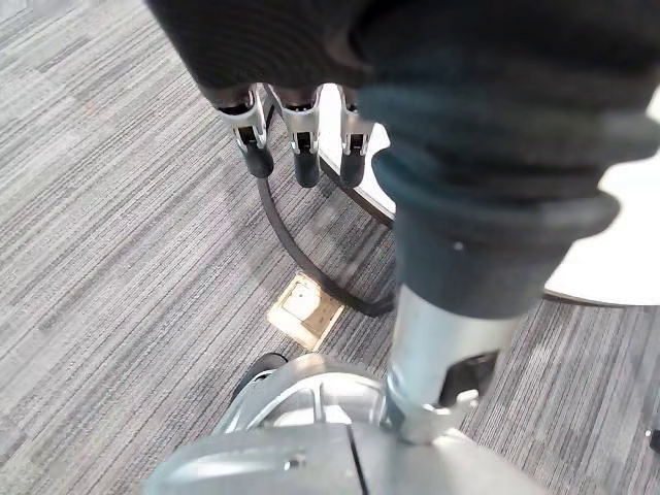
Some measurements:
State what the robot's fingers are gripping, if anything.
The fingers don't appear to be gripping anything.

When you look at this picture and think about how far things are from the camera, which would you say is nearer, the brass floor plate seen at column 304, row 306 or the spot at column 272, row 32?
It looks like the spot at column 272, row 32 is nearer.

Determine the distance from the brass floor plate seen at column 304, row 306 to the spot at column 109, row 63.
Looks like 65.3 centimeters.

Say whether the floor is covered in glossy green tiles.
No, it's grey streaked carpet.

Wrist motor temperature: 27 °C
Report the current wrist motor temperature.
The wrist motor temperature is 27 °C.

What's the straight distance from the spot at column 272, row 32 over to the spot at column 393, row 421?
They're about 11.8 centimeters apart.

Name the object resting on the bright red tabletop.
The tabletop is white, not red.

